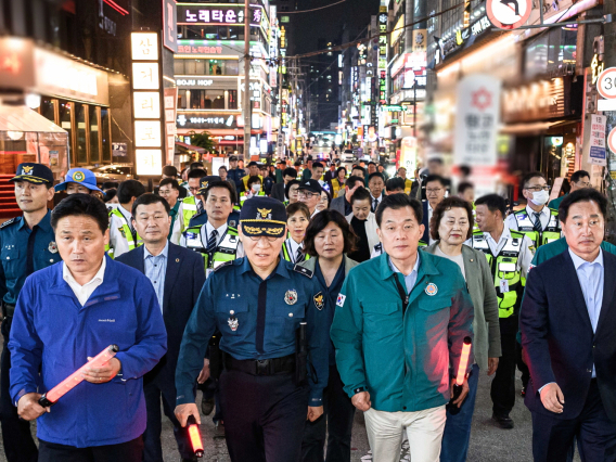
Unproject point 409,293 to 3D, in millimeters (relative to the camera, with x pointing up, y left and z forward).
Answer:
(-360, -586, 3285)

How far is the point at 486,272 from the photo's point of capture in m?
4.37

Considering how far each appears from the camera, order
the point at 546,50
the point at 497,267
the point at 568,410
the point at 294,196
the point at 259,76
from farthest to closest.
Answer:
the point at 259,76, the point at 294,196, the point at 497,267, the point at 568,410, the point at 546,50

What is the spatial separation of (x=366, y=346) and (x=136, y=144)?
16483 mm

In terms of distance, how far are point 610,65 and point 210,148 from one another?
44.9m

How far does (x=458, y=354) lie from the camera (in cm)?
338

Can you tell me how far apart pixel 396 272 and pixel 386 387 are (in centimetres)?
66

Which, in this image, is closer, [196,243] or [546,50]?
[546,50]

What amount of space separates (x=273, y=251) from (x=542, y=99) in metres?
2.31

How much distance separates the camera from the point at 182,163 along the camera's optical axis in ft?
126

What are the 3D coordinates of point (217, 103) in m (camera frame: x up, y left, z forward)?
(14.18, 10.07, 63.82)

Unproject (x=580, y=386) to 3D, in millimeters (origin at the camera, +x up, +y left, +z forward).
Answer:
(-903, -1584, 3284)

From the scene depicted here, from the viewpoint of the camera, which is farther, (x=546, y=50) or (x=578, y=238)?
(x=578, y=238)

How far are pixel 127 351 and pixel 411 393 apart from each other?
155 centimetres

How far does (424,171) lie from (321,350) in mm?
2349

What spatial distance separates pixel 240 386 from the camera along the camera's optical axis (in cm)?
324

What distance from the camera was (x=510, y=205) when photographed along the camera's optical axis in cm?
142

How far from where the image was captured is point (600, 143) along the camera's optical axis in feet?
27.1

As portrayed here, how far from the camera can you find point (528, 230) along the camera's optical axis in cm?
593

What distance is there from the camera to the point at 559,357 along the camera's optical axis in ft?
11.1

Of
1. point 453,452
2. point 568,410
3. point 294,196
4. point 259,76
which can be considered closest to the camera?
point 568,410

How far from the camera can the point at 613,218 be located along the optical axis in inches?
433

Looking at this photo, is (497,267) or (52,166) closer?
(497,267)
